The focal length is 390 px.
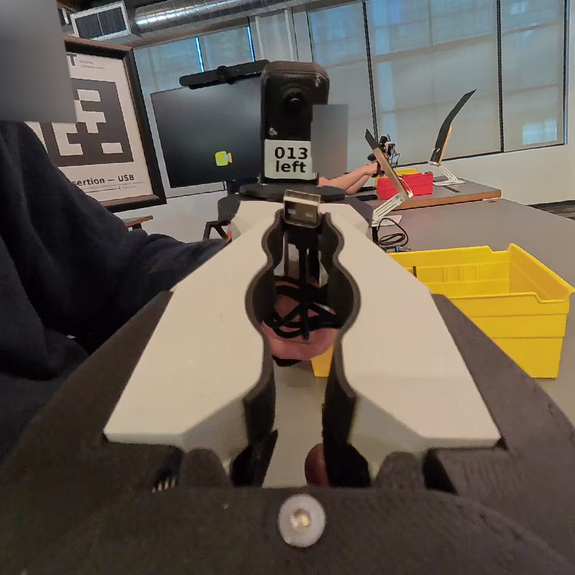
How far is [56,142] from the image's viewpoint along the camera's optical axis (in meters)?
0.656

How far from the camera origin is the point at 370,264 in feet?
0.340

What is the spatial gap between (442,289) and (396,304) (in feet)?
1.790

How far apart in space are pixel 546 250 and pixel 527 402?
96.9 centimetres

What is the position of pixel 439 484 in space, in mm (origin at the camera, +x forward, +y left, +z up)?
(62, -24, -30)

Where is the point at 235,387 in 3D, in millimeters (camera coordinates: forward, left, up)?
(73, 9, -18)

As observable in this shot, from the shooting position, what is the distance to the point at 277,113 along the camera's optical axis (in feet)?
0.824

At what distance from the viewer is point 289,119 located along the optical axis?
0.831 ft

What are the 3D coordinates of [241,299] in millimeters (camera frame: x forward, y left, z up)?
(93, 11, -2)

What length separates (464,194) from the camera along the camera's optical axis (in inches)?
70.45

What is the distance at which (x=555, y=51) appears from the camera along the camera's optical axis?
4.207 meters

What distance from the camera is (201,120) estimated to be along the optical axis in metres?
3.746

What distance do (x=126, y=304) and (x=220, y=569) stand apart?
0.404 metres

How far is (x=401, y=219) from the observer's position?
1567mm

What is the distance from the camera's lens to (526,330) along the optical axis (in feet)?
1.287
